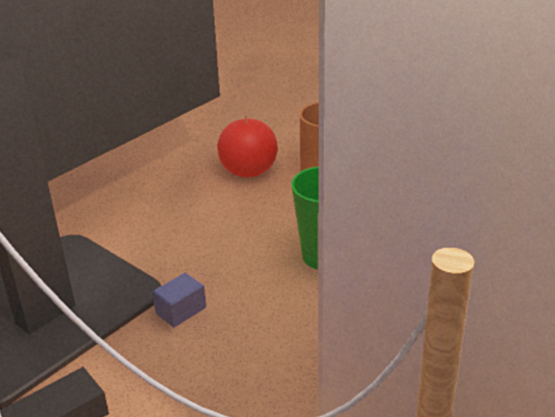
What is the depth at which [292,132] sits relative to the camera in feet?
3.54

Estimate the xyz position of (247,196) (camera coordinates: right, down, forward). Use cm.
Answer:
(-3.8, -1.5, 94.1)

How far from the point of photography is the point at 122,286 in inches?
30.87

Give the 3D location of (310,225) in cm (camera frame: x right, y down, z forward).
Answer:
(3.4, 1.8, 77.8)

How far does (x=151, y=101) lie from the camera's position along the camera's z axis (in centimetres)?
77.9

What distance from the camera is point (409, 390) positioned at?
0.47m

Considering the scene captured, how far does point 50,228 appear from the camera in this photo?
0.70 m

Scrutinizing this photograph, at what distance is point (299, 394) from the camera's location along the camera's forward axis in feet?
2.20

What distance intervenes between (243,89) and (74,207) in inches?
15.32

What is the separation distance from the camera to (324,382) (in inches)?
19.07

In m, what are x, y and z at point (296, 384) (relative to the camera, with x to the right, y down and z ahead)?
(0.017, 0.158, 0.679)

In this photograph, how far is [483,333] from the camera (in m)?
0.44

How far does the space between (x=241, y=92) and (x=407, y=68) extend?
33.76 inches

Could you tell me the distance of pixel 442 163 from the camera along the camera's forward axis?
381 millimetres
